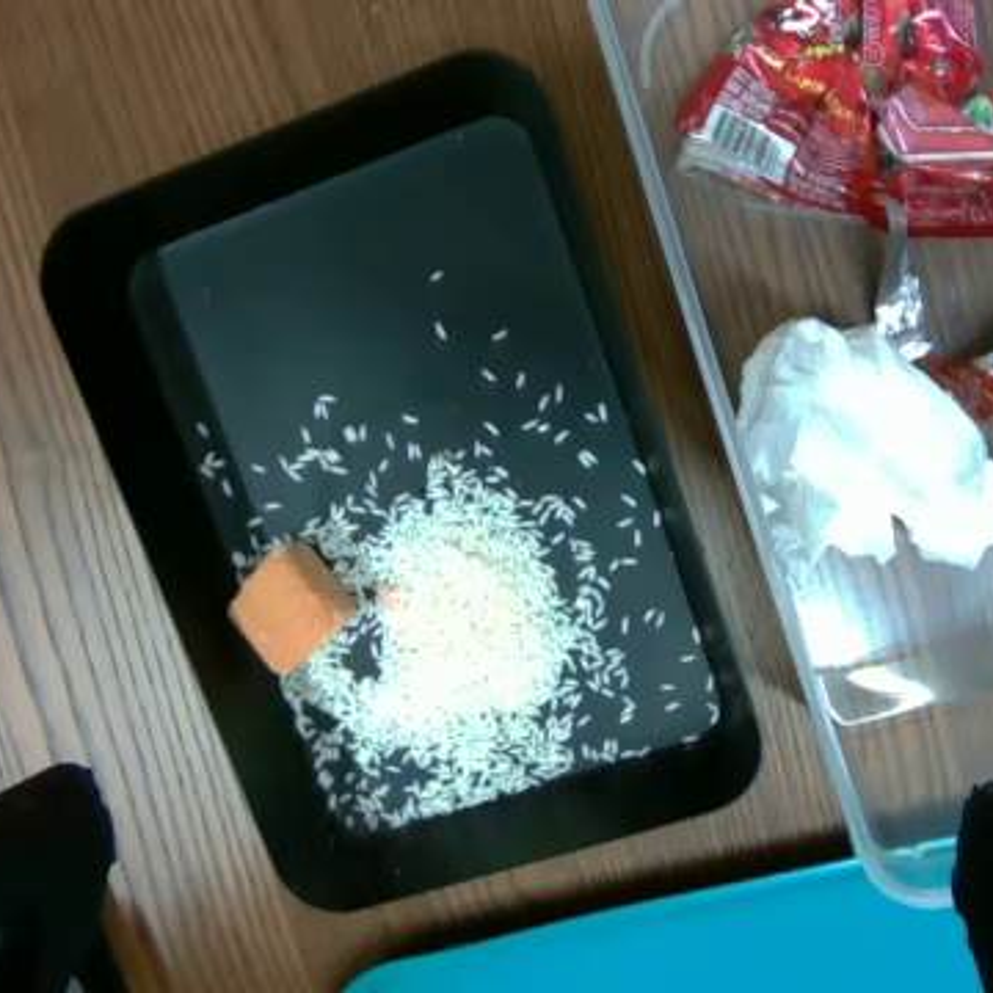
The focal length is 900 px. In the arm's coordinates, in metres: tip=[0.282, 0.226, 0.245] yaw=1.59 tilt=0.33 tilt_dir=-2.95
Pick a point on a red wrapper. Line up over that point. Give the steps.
Red wrapper: at (828, 56)
Spot straight below the gripper: (572, 504)
Error right in the picture: about 0.083 m
Error up in the picture: about 0.152 m
Picture right, in the arm's axes = (cos(yaw), sin(yaw)) = (cos(1.59), sin(1.59)) = (-0.019, 1.000)
Picture up, in the arm's axes = (-sin(yaw), cos(yaw)) = (-1.000, -0.019)
Move = error right * picture right + error up * picture up = 0.083 * (-0.019, 1.000) + 0.152 * (-1.000, -0.019) = (-0.154, 0.080) m
Target = tip + move = (0.282, 0.226) + (-0.154, 0.080) = (0.128, 0.306) m
Distance to move = sqrt((-0.154)^2 + 0.080^2) = 0.174 m
Lined up to begin with (within 0.02 m)? 0.174 >= 0.02, so no
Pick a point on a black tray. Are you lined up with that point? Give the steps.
Black tray: at (241, 288)
Spot straight below the gripper: (572, 504)
Error right in the picture: about -0.125 m
Error up in the picture: about 0.080 m
Picture right, in the arm's axes = (cos(yaw), sin(yaw)) = (cos(1.59), sin(1.59)) = (-0.019, 1.000)
Picture up, in the arm's axes = (-sin(yaw), cos(yaw)) = (-1.000, -0.019)
Move = error right * picture right + error up * picture up = -0.125 * (-0.019, 1.000) + 0.080 * (-1.000, -0.019) = (-0.078, -0.127) m
Target = tip + move = (0.282, 0.226) + (-0.078, -0.127) = (0.204, 0.099) m
Distance to move = sqrt((-0.078)^2 + (-0.127)^2) = 0.149 m
Lined up (within 0.02 m)? 0.149 >= 0.02, so no
